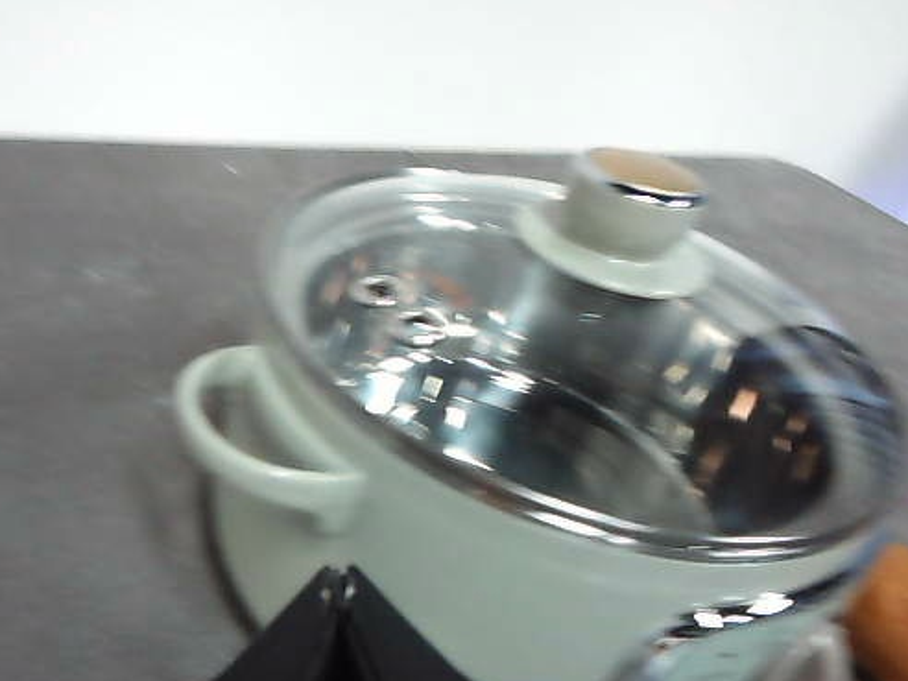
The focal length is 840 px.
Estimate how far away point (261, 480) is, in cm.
23.9
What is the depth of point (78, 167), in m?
0.67
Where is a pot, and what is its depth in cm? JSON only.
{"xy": [643, 571], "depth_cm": 22.6}
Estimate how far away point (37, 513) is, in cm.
37.4
